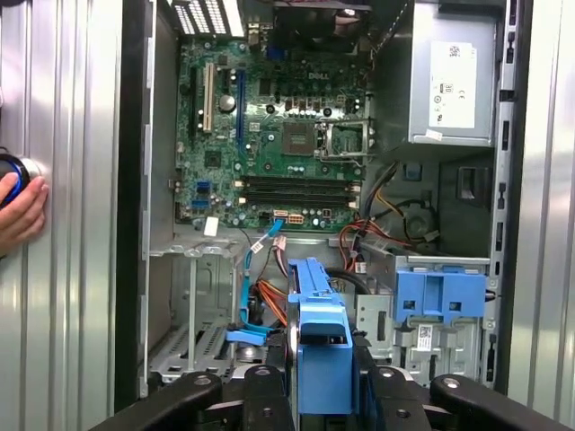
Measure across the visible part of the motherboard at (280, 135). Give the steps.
Real size ≈ 24.8 cm
Endpoints: (177, 130), (372, 141)
Size in the image = √((372 − 177)² + (141 − 130)²) = 195 px
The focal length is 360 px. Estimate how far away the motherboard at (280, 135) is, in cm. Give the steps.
Depth = focal length × real size / size in the image = 360 × 24.8 / 195 = 45.8 cm
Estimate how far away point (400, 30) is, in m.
0.358
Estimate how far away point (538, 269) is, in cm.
49.1
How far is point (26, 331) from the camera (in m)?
0.483
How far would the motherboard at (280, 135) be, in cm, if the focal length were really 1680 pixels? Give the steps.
Depth = focal length × real size / size in the image = 1680 × 24.8 / 195 = 213.7 cm
